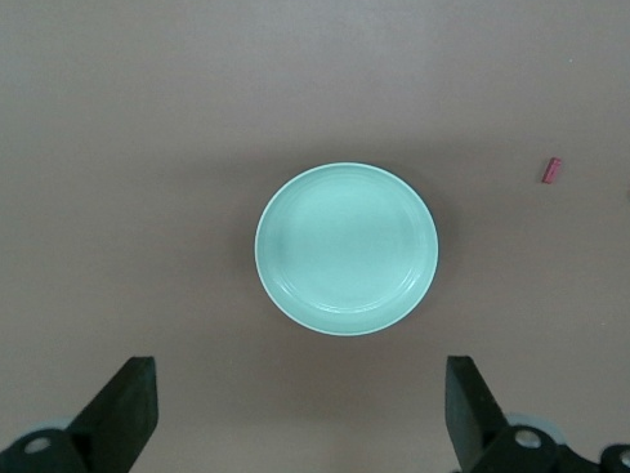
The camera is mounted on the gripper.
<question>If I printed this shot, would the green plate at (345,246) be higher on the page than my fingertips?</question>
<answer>yes</answer>
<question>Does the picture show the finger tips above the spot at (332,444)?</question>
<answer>yes</answer>
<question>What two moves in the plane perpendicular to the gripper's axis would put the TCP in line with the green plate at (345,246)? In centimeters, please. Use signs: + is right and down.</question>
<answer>(+2.3, +4.7)</answer>
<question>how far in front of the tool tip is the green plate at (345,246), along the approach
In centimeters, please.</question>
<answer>39.1</answer>
